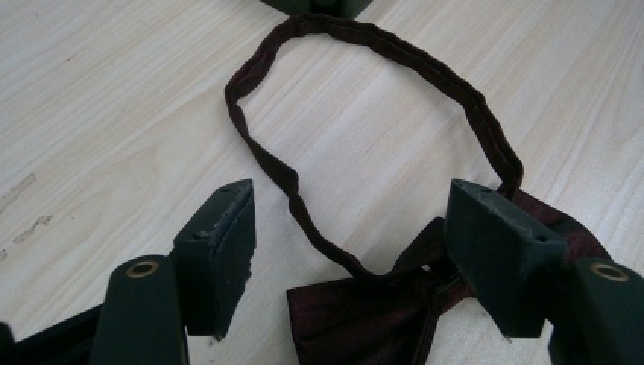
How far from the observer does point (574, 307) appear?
5.9cm

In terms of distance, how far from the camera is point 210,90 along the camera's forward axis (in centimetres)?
18.4

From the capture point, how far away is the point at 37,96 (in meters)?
0.187

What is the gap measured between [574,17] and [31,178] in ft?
1.035

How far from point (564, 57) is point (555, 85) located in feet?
0.074

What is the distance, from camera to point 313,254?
5.70 inches

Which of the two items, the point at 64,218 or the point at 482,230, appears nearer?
the point at 482,230

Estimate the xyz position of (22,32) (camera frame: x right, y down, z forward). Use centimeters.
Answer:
(-19.1, -9.5, 20.9)

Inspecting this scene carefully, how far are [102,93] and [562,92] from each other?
0.254 metres

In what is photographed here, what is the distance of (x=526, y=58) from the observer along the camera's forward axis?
0.606 feet

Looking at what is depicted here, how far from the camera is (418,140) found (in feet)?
0.545

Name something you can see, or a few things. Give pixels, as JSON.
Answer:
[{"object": "dark bow tie", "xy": [365, 315]}]

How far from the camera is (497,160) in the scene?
15.5 cm

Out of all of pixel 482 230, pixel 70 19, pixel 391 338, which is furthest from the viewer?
pixel 70 19

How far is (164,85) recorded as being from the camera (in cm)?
18.6

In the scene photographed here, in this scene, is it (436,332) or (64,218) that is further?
(64,218)

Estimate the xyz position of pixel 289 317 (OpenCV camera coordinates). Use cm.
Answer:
(-1.4, 5.5, 13.5)

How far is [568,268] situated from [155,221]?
155mm
